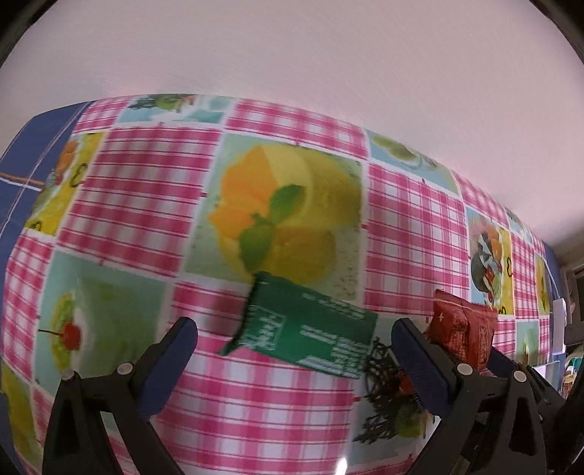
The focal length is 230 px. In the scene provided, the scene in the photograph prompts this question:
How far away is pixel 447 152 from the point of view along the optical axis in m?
0.205

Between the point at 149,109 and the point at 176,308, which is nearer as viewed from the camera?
the point at 176,308

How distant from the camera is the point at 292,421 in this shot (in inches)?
4.29

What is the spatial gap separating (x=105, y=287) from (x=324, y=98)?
0.769 feet

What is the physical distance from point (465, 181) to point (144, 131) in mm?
350

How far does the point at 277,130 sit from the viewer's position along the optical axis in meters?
0.183

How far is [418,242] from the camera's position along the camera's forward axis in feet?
0.574

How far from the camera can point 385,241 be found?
16.8cm

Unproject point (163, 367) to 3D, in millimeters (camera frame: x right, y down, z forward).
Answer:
(-49, 49, 68)

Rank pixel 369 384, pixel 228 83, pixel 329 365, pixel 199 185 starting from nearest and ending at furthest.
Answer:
pixel 329 365 → pixel 369 384 → pixel 199 185 → pixel 228 83

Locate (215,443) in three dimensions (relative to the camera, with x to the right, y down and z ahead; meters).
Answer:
(-0.047, 0.122, 0.093)

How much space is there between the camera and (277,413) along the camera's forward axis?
110 mm

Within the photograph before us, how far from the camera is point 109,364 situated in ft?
0.319

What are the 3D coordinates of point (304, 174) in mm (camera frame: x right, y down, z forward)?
(10, -48, 173)

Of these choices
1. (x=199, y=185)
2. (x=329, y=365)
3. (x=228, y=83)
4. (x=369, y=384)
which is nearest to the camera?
(x=329, y=365)

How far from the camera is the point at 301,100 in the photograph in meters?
0.193

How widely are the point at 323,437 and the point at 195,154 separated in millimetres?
222

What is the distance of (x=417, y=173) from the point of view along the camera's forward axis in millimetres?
200

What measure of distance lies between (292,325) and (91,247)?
0.153 m

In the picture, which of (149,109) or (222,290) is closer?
(222,290)

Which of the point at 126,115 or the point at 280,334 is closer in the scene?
the point at 280,334

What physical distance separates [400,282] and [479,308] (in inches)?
2.62

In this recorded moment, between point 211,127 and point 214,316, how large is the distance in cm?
15.0
